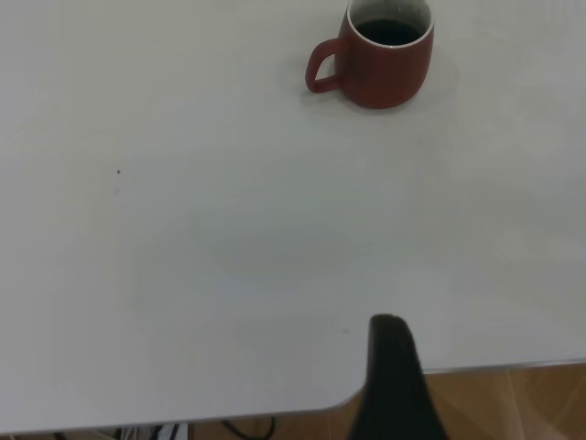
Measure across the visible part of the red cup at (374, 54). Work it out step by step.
True size ≈ 11.2 cm
Edges: (312, 54), (430, 54)
Size in the image = 430 − 312 = 118 px
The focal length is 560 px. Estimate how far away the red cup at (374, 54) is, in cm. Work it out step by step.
Distance = focal length × true size ÷ size in the image = 560 × 11.2 ÷ 118 = 53.2 cm
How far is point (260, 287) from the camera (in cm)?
50.6
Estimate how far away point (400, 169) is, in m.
0.56
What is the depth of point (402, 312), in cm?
49.5
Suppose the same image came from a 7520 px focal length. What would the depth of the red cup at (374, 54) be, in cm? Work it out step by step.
Distance = focal length × true size ÷ size in the image = 7520 × 11.2 ÷ 118 = 713.8 cm
